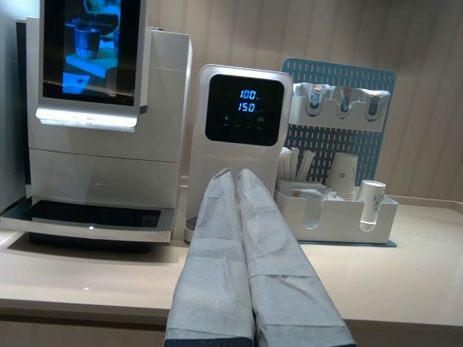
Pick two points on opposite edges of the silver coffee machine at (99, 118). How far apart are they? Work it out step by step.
Actual size ≈ 29.5 cm
Edges: (27, 111), (183, 127)
Size in the image = √((183 − 27)² + (127 − 111)²) = 157 px
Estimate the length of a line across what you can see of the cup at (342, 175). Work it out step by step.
Actual size ≈ 5.9 cm
Edges: (329, 174), (355, 177)
Size in the image = √((355 − 329)² + (177 − 174)²) = 26 px
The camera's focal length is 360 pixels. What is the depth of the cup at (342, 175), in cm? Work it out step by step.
Depth = focal length × actual size / size in the image = 360 × 5.9 / 26 = 81.7 cm
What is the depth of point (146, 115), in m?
0.681
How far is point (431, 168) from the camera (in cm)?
121.3
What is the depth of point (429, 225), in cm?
104.1
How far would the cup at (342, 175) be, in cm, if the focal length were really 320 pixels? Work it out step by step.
Depth = focal length × actual size / size in the image = 320 × 5.9 / 26 = 72.6 cm
